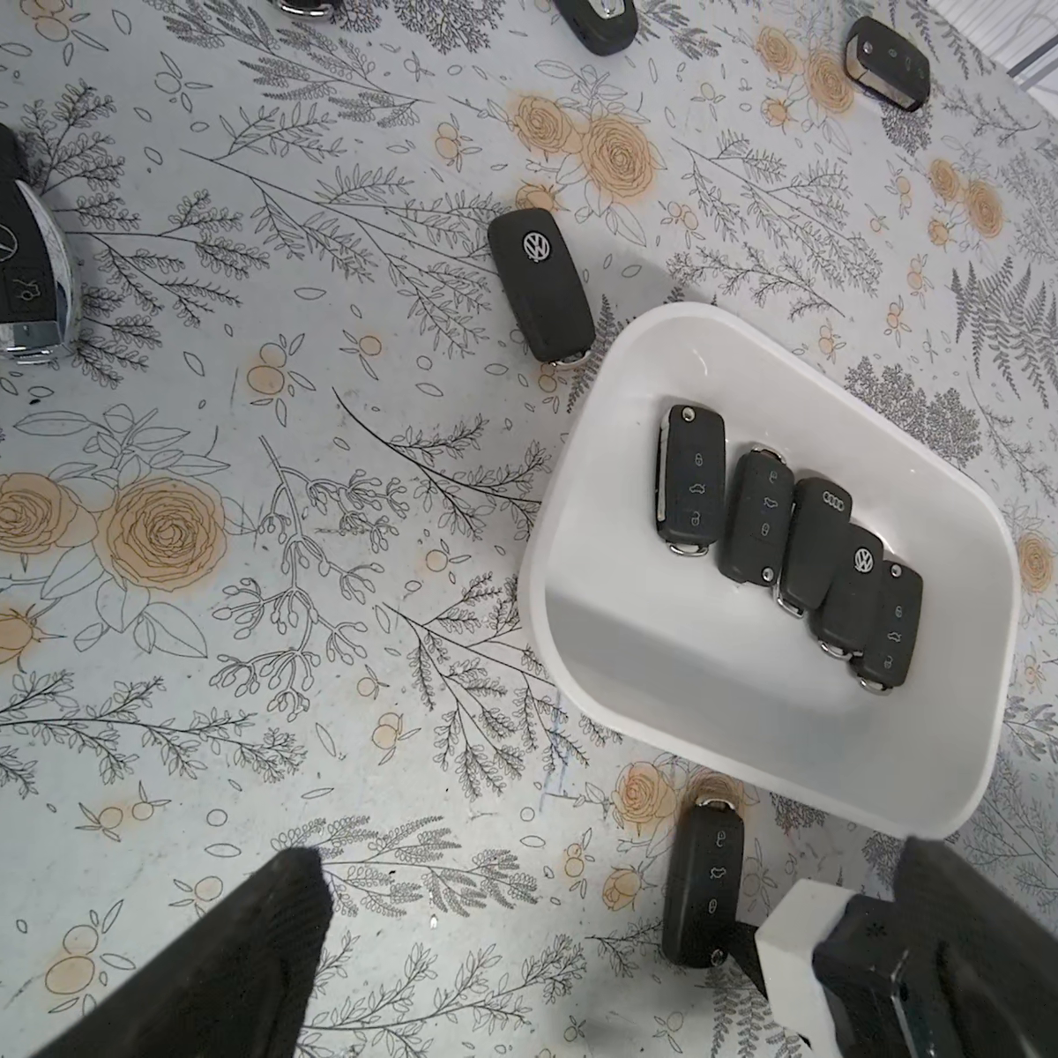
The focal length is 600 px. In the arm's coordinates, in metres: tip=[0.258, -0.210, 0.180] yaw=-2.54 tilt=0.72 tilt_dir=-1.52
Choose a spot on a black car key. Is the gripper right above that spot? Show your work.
Black car key: at (758, 512)
Spot straight below the gripper: (433, 712)
Gap right in the picture ≈ 0.154 m
Gap up in the picture ≈ 0.085 m
Picture right, in the arm's axes = (cos(yaw), sin(yaw)) = (cos(-2.54), sin(-2.54)) = (-0.824, -0.566)
Picture up, in the arm's axes = (-sin(yaw), cos(yaw)) = (0.566, -0.824)
Move = gap right × picture right + gap up × picture up = 0.154 × (-0.824, -0.566) + 0.085 × (0.566, -0.824) = (-0.079, -0.157) m
Target = tip + move = (0.258, -0.210) + (-0.079, -0.157) = (0.179, -0.367) m
Distance to move = √((-0.079)² + (-0.157)²) = 0.176 m
Lined up (within 0.02 m)? 0.176 ≥ 0.02, so no
